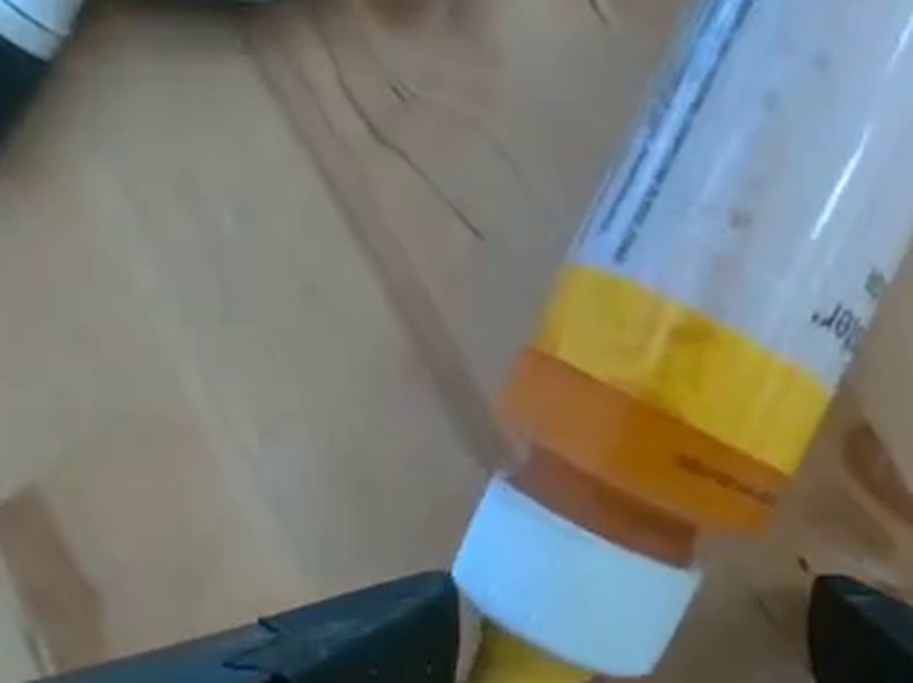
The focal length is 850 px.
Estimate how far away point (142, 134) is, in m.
0.14
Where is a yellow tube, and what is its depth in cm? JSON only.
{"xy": [760, 230], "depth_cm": 8.3}
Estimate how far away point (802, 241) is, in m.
0.08
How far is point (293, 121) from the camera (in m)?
0.13
